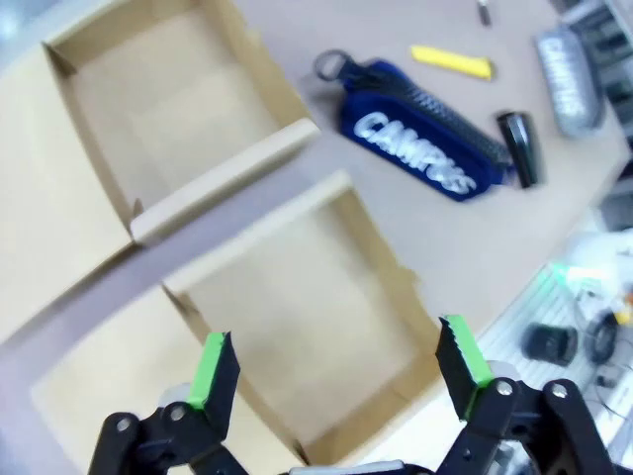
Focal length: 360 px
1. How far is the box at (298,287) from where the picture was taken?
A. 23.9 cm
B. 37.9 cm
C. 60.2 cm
B
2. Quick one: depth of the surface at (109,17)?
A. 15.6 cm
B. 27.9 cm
B
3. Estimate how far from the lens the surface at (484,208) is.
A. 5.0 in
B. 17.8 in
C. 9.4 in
B
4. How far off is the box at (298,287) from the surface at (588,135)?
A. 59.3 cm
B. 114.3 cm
A
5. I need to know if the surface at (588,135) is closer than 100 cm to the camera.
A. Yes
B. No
A
